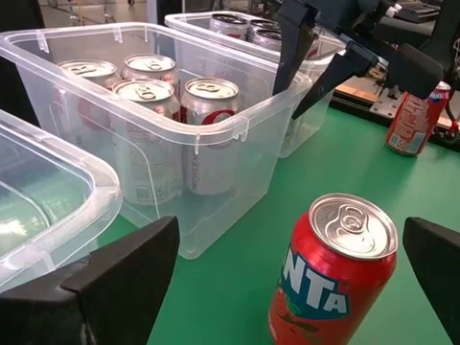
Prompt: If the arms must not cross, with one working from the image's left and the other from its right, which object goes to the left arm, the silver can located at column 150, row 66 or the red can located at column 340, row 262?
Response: the silver can

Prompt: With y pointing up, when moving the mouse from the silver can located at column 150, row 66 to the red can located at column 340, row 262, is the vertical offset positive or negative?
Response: negative

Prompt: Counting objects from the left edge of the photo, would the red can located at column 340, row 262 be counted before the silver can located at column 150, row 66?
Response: no

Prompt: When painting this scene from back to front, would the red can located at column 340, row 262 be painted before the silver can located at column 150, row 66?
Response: no

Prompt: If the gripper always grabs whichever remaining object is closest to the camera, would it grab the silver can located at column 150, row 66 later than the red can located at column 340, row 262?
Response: yes

